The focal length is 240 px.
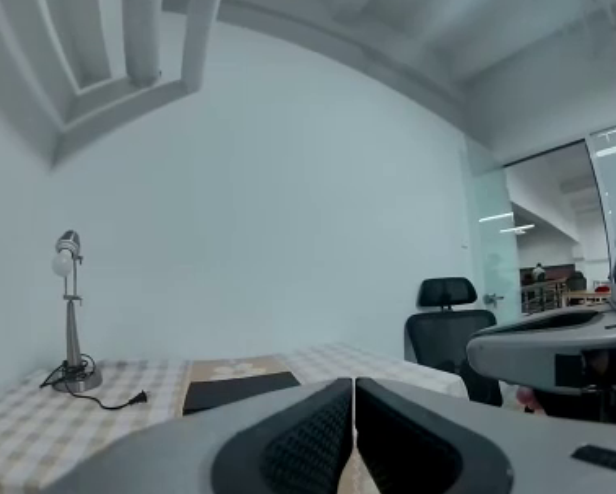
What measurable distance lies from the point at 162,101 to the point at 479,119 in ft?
9.957

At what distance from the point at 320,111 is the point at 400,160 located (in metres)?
0.590

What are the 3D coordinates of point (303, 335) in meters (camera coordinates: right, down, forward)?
(-0.024, 0.379, 1.025)

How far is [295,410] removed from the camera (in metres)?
0.074

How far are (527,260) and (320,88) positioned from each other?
5.569 m

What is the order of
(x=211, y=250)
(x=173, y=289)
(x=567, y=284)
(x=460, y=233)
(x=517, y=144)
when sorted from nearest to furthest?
(x=173, y=289) < (x=211, y=250) < (x=460, y=233) < (x=517, y=144) < (x=567, y=284)

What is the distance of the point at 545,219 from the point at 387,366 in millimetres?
4518

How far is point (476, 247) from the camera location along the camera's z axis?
167.0cm

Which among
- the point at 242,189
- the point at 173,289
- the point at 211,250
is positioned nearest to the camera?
the point at 173,289

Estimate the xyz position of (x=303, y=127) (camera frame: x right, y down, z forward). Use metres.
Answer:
(-0.033, -0.603, 1.191)

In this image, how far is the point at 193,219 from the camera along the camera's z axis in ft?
3.034

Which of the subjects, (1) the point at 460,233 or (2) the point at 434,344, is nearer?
(2) the point at 434,344

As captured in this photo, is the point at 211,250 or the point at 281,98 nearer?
the point at 211,250

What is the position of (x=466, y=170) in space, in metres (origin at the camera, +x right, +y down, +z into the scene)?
(1.363, -0.696, 1.821)

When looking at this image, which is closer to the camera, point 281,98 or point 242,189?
point 242,189

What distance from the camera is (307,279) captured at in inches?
42.25

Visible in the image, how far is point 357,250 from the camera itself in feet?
3.961

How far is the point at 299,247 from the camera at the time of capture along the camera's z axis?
42.61 inches

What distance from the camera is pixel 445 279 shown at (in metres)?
1.353

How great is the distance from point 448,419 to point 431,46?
3.171 meters

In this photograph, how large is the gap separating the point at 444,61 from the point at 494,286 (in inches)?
99.11

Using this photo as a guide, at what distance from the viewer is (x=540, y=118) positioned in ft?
5.415

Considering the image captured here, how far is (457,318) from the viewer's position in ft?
4.004
